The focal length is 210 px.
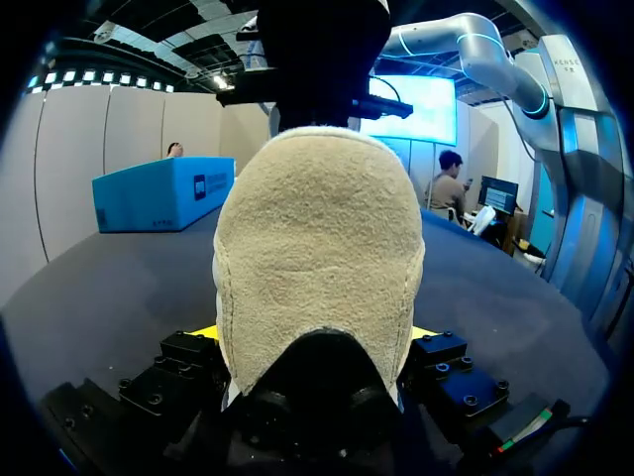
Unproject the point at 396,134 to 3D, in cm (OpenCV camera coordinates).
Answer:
(73.7, -98.3, 161.4)

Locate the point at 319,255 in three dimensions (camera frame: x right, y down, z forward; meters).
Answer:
(0.001, 0.004, 0.063)

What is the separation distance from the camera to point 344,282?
0.207ft

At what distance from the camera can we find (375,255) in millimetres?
64

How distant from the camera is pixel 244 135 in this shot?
224.8cm

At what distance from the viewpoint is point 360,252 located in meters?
0.064

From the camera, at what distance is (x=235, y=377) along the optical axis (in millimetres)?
63

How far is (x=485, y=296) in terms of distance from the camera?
176mm

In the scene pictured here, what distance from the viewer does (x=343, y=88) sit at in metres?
0.106

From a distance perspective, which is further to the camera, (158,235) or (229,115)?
(229,115)

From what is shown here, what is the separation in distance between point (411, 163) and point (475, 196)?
101.2 centimetres

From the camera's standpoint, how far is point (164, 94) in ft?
4.921

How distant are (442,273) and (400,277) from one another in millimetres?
211

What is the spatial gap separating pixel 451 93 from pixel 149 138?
3091mm

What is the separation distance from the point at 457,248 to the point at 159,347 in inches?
16.53

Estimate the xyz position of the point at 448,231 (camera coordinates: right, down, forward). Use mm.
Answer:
(298, -26, 402)

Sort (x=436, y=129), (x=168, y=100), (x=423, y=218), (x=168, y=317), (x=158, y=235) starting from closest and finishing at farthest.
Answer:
(x=168, y=317)
(x=158, y=235)
(x=423, y=218)
(x=436, y=129)
(x=168, y=100)

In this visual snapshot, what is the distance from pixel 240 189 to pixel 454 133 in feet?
6.433

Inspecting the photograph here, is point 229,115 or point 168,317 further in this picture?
point 229,115

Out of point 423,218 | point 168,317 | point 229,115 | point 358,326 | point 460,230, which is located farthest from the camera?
point 229,115

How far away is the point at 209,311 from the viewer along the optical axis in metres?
0.156

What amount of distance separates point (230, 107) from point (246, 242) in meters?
2.909

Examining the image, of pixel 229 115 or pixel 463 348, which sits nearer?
pixel 463 348
